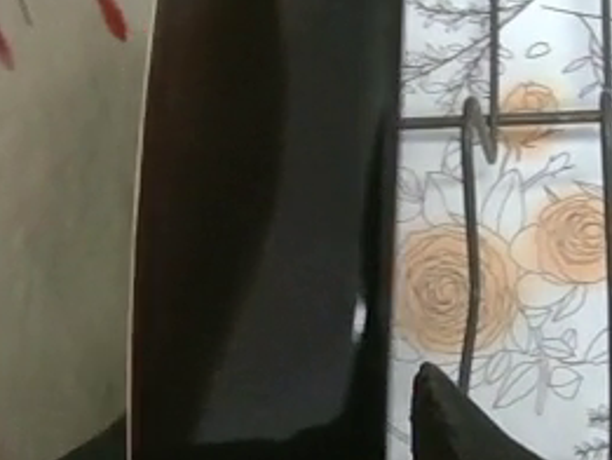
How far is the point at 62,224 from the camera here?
17.8 cm

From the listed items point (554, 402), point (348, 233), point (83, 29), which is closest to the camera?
point (348, 233)

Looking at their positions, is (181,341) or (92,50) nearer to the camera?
(181,341)

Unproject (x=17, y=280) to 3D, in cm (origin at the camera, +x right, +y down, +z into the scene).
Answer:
(-5.2, 0.9, 16.5)

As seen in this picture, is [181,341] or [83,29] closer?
[181,341]

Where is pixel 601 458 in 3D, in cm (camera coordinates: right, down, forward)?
(8.4, 6.5, 25.8)

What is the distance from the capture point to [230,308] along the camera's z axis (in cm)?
8.8

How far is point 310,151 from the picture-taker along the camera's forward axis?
0.283 ft

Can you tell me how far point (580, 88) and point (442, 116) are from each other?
41 mm

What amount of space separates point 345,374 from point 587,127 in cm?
20.9

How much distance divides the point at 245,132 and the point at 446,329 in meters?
0.186

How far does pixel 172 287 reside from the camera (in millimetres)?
92

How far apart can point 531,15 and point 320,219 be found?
21.3cm

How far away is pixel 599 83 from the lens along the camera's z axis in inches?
10.71

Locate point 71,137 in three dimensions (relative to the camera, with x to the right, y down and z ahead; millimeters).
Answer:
(-46, -18, 183)

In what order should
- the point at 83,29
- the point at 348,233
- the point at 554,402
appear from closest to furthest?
the point at 348,233, the point at 83,29, the point at 554,402

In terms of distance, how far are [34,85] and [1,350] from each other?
5.0 centimetres

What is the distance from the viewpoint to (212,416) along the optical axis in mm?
89

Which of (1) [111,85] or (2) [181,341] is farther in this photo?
(1) [111,85]

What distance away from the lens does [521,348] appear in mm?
264

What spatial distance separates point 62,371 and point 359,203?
10.9 cm

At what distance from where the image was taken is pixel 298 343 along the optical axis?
3.32 inches

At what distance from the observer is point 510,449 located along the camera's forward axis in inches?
4.16
